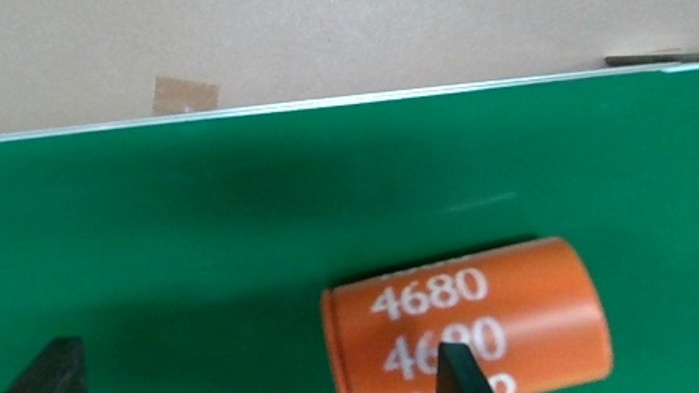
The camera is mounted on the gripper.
How far is the fingertip position from the orange cylinder at (521, 303)?

~8 centimeters.

